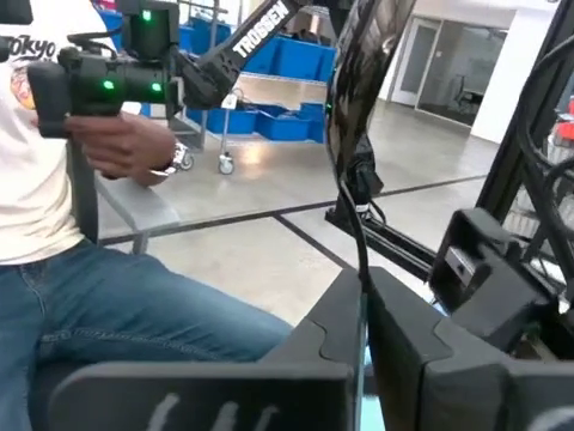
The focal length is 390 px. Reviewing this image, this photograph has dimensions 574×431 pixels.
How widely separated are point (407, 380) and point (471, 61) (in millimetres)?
5747

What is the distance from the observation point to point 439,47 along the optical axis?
197.95 inches

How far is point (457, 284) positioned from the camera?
19.5 cm

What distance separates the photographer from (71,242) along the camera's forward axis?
2.462 feet

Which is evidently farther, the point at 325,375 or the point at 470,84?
the point at 470,84

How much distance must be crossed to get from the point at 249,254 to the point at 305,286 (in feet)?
1.232

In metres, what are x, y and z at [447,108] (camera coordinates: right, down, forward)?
(2.228, -1.479, 5.143)

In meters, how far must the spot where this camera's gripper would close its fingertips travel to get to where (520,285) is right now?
0.080

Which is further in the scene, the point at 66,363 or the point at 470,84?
the point at 470,84

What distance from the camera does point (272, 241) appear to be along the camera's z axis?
7.417 ft

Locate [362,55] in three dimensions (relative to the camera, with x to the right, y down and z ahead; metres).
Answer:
(0.019, -0.040, 0.094)

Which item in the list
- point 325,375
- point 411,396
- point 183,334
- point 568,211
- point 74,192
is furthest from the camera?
point 568,211

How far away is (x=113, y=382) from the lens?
36 mm

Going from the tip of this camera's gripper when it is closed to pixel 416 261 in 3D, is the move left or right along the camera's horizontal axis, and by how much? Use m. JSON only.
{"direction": "right", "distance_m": 0.199}

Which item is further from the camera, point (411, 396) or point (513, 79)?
point (513, 79)

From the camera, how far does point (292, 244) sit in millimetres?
2253

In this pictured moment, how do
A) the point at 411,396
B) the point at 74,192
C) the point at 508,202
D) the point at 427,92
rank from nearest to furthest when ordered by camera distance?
1. the point at 411,396
2. the point at 508,202
3. the point at 74,192
4. the point at 427,92

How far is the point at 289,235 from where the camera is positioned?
2.353 metres

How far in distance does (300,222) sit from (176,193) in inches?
33.56

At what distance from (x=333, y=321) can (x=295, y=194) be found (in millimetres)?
2865

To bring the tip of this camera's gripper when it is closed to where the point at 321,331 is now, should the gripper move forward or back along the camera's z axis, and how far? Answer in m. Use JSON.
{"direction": "back", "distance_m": 0.040}

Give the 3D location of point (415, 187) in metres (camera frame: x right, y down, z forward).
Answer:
(1.165, -0.253, 3.393)

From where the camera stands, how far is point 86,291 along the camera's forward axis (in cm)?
70.8

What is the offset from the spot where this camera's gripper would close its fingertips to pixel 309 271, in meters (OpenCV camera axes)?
(0.102, 0.274, 1.921)

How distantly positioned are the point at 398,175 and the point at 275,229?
1724 mm

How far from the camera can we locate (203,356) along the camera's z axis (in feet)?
2.206

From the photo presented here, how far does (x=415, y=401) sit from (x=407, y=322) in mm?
14
